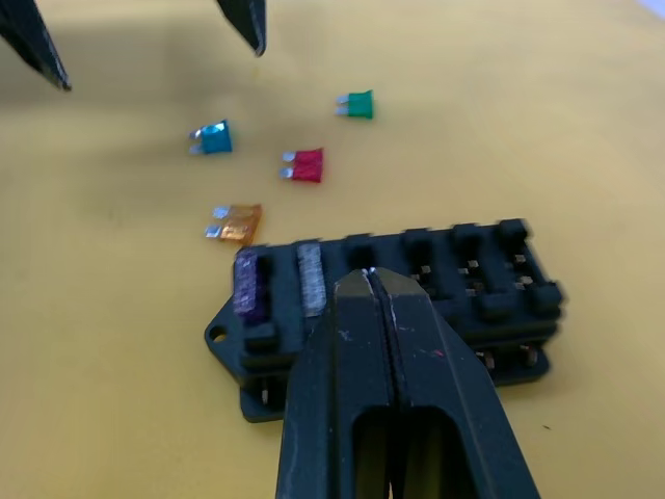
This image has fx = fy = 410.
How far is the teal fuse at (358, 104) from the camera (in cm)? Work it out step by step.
Real span ≈ 1.9 cm
Opposite edges: (338, 104), (372, 104)
Span in pixels = 372 - 338 = 34 px
Depth = focal length * real span / span in pixels = 410 * 1.9 / 34 = 22.9 cm
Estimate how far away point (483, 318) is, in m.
0.12
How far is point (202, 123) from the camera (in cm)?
21.0
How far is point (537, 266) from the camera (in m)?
0.13
